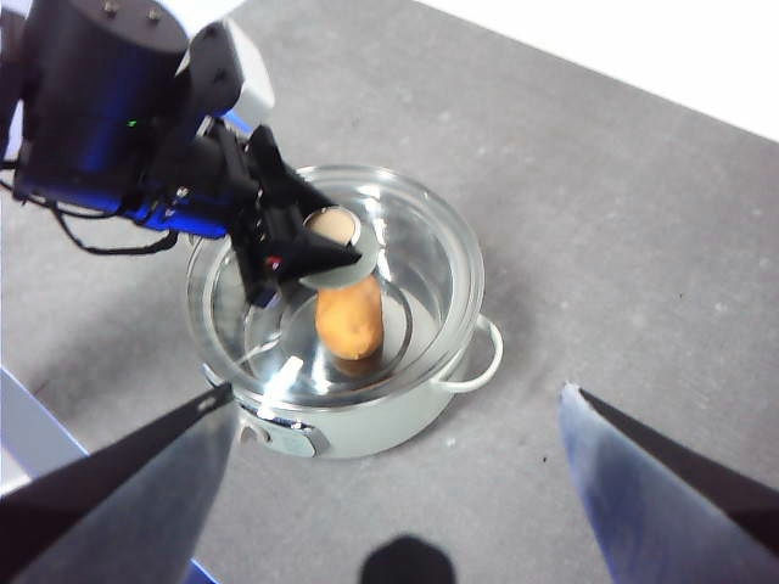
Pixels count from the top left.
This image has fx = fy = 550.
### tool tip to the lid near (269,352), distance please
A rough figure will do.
About 0.42 m.

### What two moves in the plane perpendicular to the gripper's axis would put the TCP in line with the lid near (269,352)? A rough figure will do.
Left 0.12 m, then down 0.17 m.

